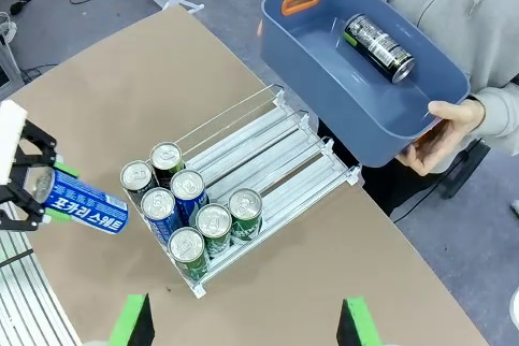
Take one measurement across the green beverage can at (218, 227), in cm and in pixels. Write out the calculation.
True span: about 4.5 cm
Edge pixels: (202, 234), (231, 222)
Span in pixels = sqrt((231 - 202)^2 + (234 - 222)^2) = 31 px
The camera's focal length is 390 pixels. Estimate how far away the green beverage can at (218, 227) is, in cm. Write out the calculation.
Distance = focal length * true span / span in pixels = 390 * 4.5 / 31 = 56.6 cm
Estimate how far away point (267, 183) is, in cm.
72.9
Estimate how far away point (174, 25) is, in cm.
90.6
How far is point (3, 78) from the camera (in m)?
1.689
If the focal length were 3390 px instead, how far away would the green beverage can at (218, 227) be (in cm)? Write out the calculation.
Distance = focal length * true span / span in pixels = 3390 * 4.5 / 31 = 492.1 cm
